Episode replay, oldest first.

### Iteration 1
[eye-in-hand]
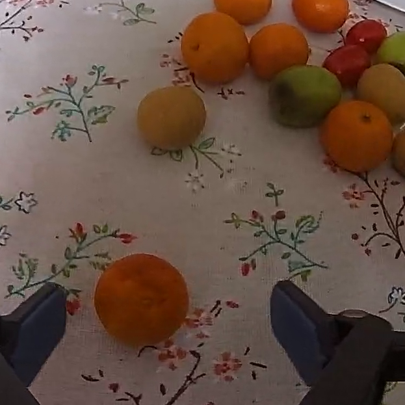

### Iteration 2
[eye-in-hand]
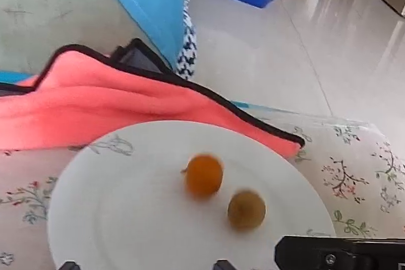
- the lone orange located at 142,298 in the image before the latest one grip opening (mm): 32
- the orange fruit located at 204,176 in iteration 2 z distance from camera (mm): 273
